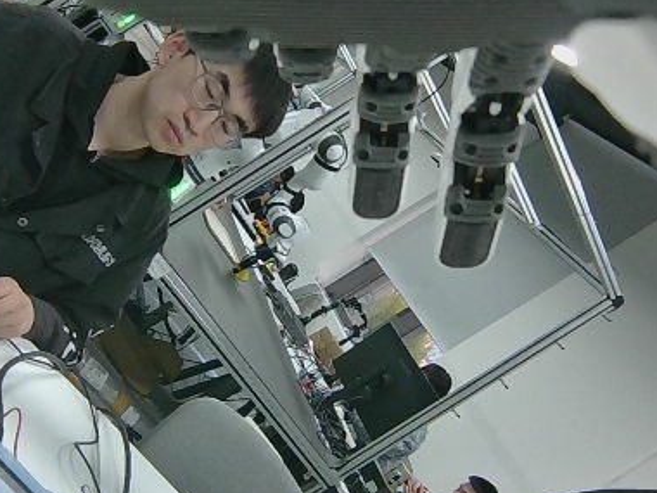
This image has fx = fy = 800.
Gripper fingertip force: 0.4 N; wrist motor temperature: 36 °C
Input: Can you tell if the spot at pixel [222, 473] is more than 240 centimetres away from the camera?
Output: No.
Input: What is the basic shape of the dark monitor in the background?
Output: Rectangular
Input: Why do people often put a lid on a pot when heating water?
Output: A lid traps heat and steam, so the water boils sooner.
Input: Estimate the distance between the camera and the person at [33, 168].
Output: Approximately 119.6 centimetres.
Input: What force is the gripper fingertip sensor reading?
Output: The gripper fingertip force reads 0.4 N.
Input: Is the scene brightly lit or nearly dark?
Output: Brightly lit
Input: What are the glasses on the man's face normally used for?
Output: Helping someone see clearly
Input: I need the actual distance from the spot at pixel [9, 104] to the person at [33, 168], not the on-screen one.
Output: Approximately 10.0 centimetres.
